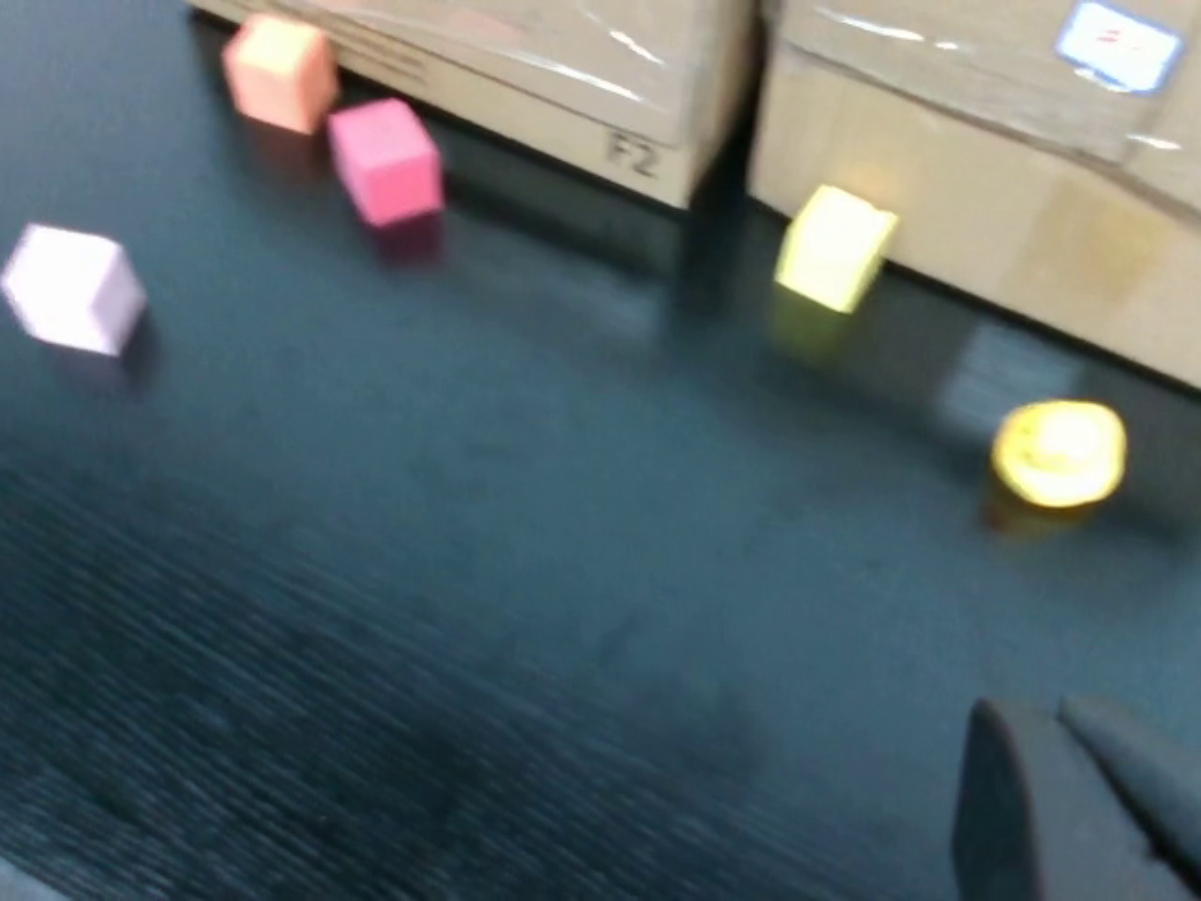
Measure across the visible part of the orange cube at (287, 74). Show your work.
Actual size: about 5.7 cm
Edges: (224, 62), (336, 84)
Apparent size = sqrt((336 - 224)^2 + (84 - 62)^2) = 114 px
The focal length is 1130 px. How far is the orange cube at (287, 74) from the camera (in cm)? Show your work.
Depth = focal length * actual size / apparent size = 1130 * 5.7 / 114 = 56.5 cm
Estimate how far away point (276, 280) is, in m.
0.530
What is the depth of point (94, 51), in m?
0.599
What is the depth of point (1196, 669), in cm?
45.3
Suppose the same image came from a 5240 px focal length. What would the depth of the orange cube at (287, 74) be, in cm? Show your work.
Depth = focal length * actual size / apparent size = 5240 * 5.7 / 114 = 262.0 cm
